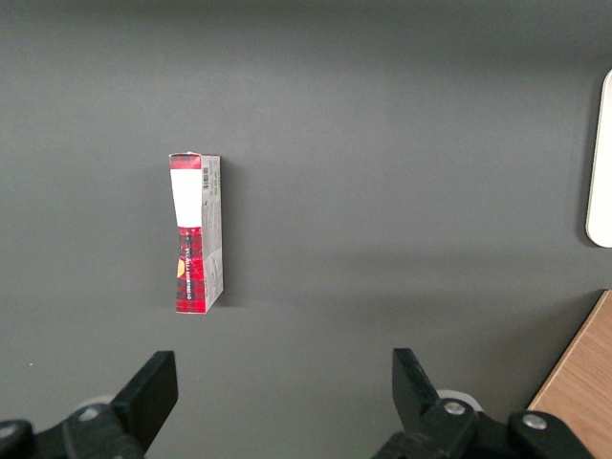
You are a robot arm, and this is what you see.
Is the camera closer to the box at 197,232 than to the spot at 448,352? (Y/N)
Y

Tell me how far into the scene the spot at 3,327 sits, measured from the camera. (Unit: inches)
19.6 in

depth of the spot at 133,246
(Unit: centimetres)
56.3 cm

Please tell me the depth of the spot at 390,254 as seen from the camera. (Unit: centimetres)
56.6 cm

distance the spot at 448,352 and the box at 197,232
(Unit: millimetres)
433 mm

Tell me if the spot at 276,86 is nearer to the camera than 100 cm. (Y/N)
Y

